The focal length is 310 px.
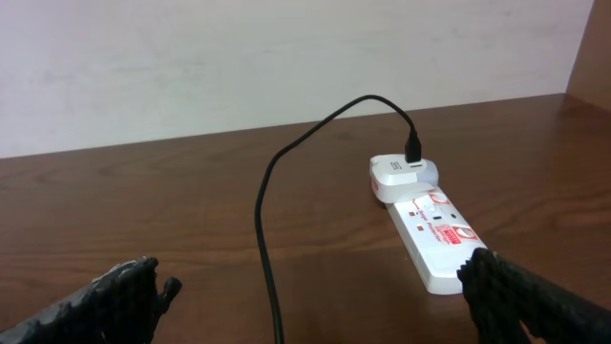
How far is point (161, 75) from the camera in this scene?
561 millimetres

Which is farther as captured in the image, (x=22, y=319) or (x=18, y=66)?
(x=18, y=66)

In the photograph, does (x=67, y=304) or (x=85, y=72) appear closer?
(x=67, y=304)

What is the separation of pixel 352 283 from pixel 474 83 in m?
0.512

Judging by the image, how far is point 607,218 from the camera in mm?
324

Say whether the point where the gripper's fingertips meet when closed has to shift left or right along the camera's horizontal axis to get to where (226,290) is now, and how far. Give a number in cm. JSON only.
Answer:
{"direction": "left", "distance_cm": 7.3}

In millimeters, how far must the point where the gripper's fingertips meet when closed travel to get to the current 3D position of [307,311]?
195

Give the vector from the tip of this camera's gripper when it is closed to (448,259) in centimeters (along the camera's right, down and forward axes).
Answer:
(12.8, 4.3, 17.5)

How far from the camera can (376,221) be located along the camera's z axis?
35.8cm

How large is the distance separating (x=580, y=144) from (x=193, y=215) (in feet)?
1.842

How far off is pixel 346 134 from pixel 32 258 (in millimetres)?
477

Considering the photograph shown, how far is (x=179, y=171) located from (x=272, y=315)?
1.061 feet

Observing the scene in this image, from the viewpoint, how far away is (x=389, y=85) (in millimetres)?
599

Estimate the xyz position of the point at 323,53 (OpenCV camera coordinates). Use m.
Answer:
(0.037, -0.213, 0.562)

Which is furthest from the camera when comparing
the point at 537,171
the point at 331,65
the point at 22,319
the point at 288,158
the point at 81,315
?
the point at 331,65

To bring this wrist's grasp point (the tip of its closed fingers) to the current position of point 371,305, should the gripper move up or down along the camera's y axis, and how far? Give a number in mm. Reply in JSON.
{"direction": "down", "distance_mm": 82}

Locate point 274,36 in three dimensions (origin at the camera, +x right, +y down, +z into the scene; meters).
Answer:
(-0.049, -0.234, 0.542)

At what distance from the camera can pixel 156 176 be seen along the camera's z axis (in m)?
0.505

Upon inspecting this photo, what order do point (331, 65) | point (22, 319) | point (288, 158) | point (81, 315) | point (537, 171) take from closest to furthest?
point (81, 315)
point (22, 319)
point (537, 171)
point (288, 158)
point (331, 65)

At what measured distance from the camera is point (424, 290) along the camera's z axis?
274mm

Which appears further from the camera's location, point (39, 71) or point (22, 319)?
point (39, 71)

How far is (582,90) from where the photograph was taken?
577 millimetres

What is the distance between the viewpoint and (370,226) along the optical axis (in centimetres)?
35.1

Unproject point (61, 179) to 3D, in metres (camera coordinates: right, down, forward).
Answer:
(-0.419, 0.015, 0.534)

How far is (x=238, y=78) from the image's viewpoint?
1.885ft

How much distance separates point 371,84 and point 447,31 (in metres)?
0.159

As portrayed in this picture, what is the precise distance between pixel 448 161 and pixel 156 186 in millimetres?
442
